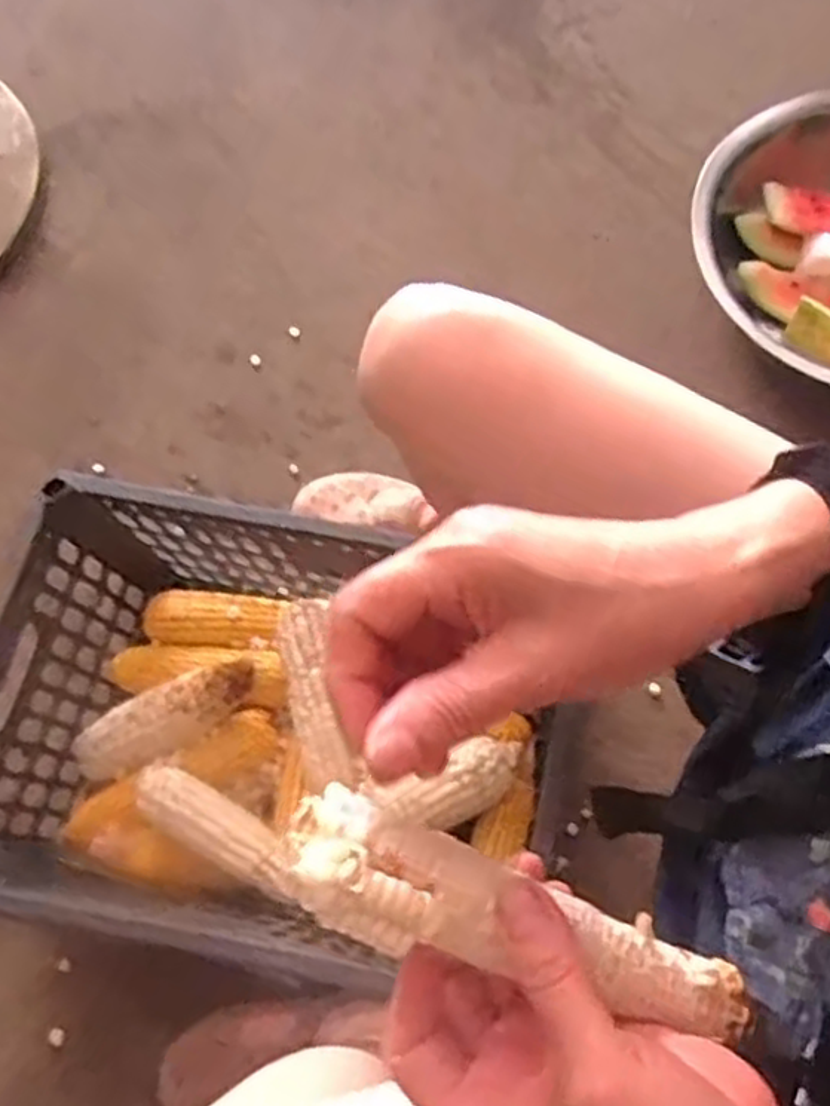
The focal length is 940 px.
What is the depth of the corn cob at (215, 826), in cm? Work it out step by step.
Opposite edges: (136, 795), (297, 900)
Real size ≈ 15.6 cm
Size in the image = √((297 - 136)² + (900 - 795)²) = 192 px
Depth = focal length × real size / size in the image = 940 × 15.6 / 192 = 76.4 cm
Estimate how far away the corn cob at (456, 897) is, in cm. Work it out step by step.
Opposite edges: (285, 832), (734, 1043)
Real size ≈ 16.7 cm
Size in the image = √((734 - 285)² + (1043 - 832)²) = 496 px
Depth = focal length × real size / size in the image = 940 × 16.7 / 496 = 31.6 cm
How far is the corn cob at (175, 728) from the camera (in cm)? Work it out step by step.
Opposite edges: (76, 763), (254, 673)
Real size ≈ 17.1 cm
Size in the image = √((254 - 76)² + (763 - 673)²) = 199 px
Depth = focal length × real size / size in the image = 940 × 17.1 / 199 = 80.8 cm
